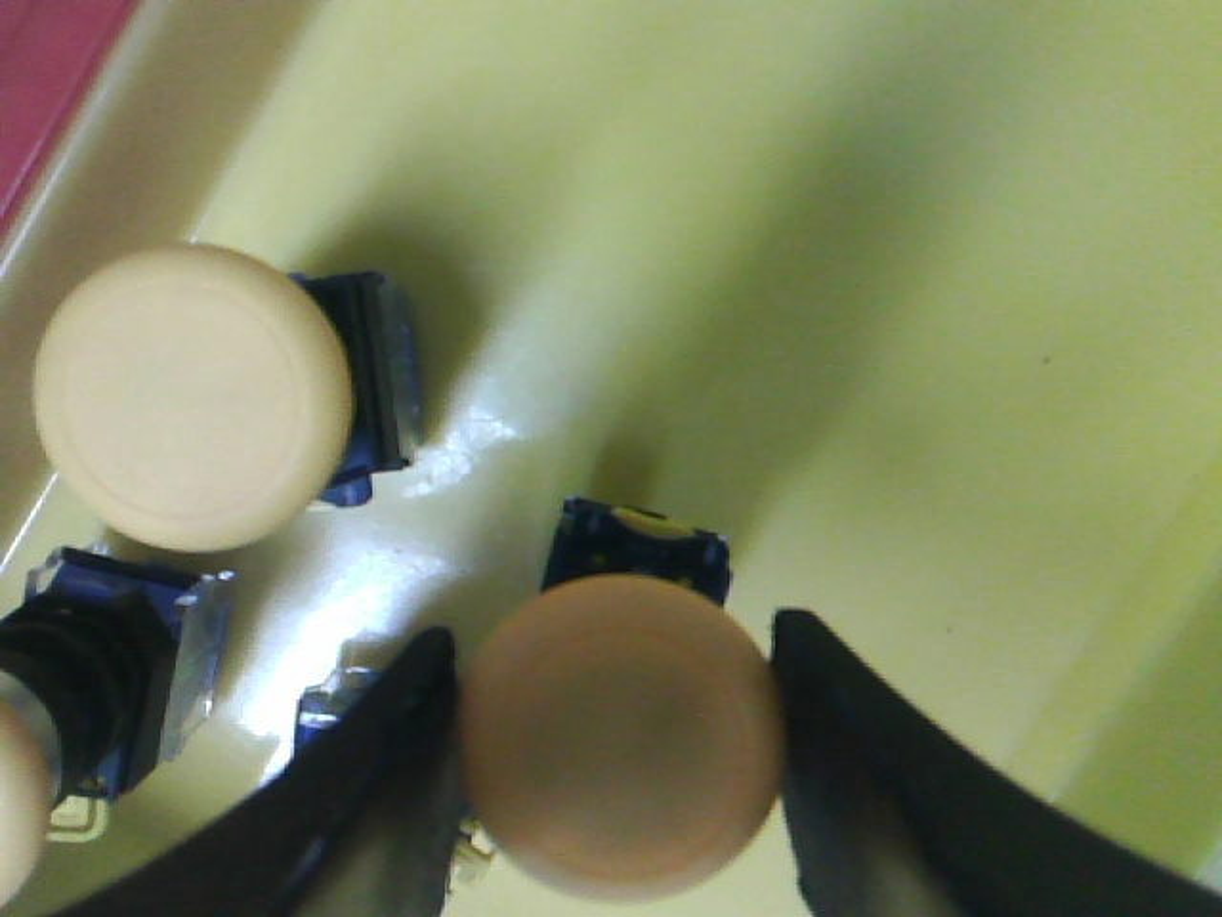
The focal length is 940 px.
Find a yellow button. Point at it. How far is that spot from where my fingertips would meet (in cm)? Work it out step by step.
Where the fingertips would meet: at (629, 694), depth ≈ 11.7 cm
Yellow button: at (193, 390), depth ≈ 11.8 cm
Ahead = object depth − fingertip depth = 11.8 − 11.7 = 0.1 cm
Right of the fingertips ≈ -5.4 cm
Down from the fingertips ≈ -3.8 cm
Distance = √(ahead² + right² + down²) = √(0.1² + (-5.4)² + (-3.8)²) = 6.6 cm
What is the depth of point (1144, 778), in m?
0.194
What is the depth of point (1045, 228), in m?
0.192
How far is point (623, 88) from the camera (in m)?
0.189
